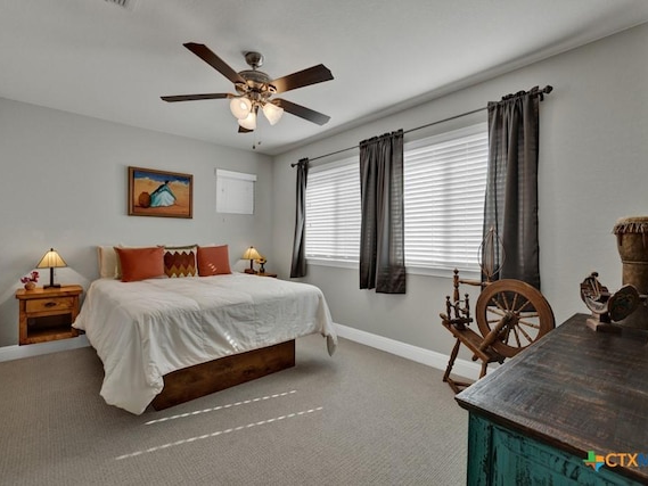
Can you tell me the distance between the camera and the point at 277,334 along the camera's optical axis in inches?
109

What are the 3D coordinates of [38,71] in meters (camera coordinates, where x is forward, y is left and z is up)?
(2.72, 2.40, 1.45)

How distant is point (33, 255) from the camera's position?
340 centimetres

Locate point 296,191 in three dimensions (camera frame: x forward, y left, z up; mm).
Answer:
(4798, 403, 758)

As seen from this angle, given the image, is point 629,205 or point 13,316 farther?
point 13,316

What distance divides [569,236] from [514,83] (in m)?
1.29

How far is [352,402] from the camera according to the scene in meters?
2.42

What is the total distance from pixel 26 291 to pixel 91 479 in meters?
2.44

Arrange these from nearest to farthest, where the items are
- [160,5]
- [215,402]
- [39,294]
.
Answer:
[160,5]
[215,402]
[39,294]

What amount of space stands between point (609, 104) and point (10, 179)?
521 centimetres

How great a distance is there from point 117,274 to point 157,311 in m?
1.96

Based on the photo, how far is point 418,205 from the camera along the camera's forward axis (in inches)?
130

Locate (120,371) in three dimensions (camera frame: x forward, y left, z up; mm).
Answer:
(2040, 1282, -808)

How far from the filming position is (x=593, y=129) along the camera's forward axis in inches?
88.4

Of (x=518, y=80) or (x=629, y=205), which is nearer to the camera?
(x=629, y=205)

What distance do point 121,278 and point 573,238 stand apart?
4.28m

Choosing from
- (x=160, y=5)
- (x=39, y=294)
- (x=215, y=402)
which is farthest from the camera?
(x=39, y=294)

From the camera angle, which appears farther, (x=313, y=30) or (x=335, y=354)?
(x=335, y=354)

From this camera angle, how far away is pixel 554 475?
0.58 metres

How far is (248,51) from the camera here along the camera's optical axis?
240cm

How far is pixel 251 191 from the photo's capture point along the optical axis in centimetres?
512

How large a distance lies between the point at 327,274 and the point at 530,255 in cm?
246

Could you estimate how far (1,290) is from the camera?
325 cm
